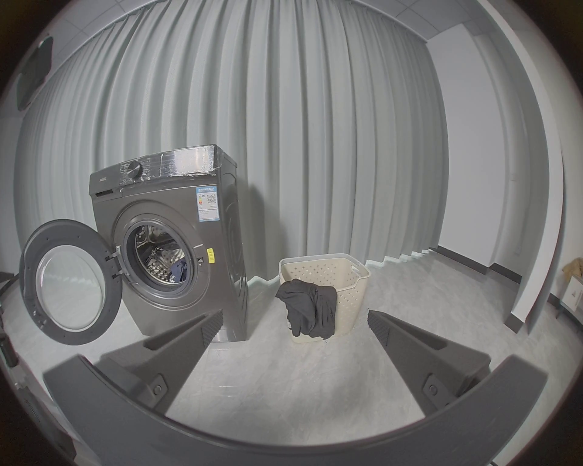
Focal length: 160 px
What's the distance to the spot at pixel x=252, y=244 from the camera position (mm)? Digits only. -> 1108
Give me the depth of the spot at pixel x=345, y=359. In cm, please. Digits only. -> 55.6
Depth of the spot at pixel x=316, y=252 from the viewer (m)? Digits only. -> 1.208
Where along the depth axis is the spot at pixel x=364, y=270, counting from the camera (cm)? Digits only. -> 67.7
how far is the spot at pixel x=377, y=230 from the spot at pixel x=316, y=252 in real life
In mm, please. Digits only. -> 590
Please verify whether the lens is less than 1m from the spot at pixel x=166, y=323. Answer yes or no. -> Yes.
